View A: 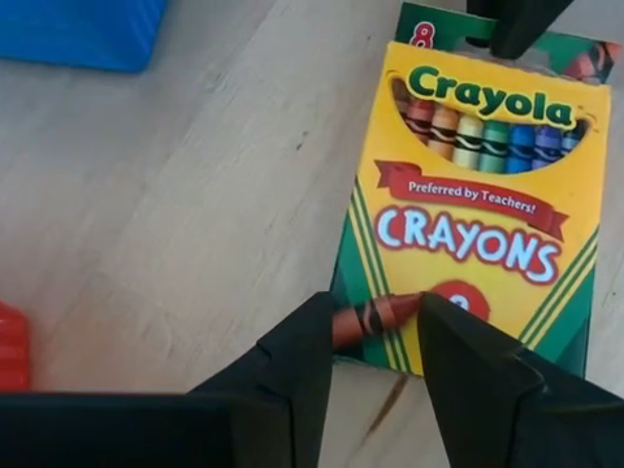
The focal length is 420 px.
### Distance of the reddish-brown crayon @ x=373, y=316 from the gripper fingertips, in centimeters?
Approx. 0.2cm

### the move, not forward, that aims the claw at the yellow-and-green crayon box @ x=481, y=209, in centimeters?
3.1cm to the right, then 2.3cm up

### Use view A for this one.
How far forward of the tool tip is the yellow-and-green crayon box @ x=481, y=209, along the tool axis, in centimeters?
Approx. 1.7cm

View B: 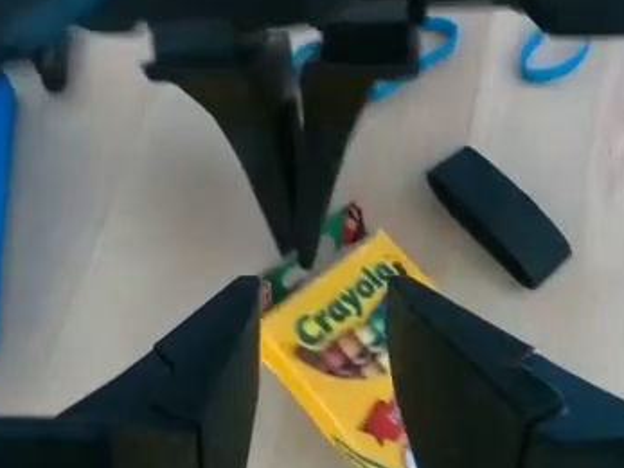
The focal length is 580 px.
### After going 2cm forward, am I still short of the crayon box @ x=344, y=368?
Yes

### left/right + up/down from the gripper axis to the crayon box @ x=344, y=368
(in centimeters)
1.2cm to the right, then 4.8cm down

